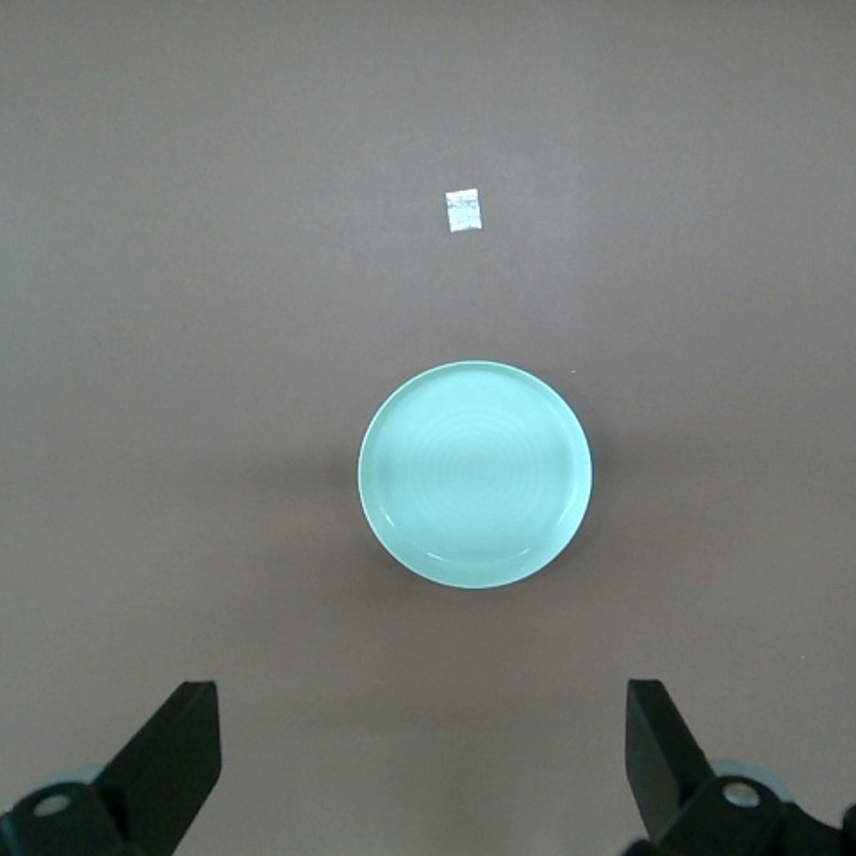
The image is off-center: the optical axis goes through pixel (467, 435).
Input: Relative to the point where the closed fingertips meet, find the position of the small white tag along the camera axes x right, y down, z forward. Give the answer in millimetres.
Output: (8, -235, 362)
